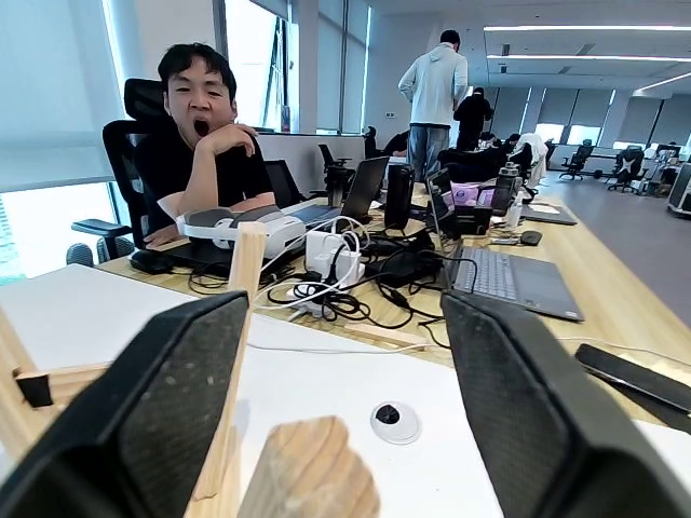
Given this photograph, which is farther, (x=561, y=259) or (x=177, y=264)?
(x=561, y=259)

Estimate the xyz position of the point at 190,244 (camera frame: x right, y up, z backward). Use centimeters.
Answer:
(-38.7, 8.5, -81.9)

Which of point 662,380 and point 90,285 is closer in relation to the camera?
point 662,380

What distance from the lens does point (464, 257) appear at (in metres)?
0.859

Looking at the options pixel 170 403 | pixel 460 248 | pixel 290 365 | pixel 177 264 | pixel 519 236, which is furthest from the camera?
pixel 519 236

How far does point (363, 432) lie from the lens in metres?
0.352

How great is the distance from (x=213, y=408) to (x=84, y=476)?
0.032 m

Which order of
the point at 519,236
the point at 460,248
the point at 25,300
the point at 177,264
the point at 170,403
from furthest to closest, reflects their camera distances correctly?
1. the point at 519,236
2. the point at 460,248
3. the point at 177,264
4. the point at 25,300
5. the point at 170,403

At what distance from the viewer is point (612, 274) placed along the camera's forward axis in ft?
2.711

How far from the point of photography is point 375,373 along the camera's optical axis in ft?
1.435

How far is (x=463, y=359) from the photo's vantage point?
0.085 m

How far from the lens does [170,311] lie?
7.1 cm

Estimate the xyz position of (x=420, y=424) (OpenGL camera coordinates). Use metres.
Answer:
(0.084, -0.163, -0.366)

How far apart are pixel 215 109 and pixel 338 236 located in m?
0.557

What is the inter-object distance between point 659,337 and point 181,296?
0.847 metres

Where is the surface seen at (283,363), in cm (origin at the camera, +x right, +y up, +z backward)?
(-8.5, -11.6, -44.8)

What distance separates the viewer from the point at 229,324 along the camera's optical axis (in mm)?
86

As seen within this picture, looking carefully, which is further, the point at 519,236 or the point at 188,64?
the point at 519,236

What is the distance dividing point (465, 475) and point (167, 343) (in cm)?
34.3

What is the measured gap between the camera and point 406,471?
1.032 feet

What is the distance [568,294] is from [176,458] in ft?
2.655

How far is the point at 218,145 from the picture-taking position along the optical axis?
2.963 ft

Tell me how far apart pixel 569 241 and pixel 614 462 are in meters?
1.264
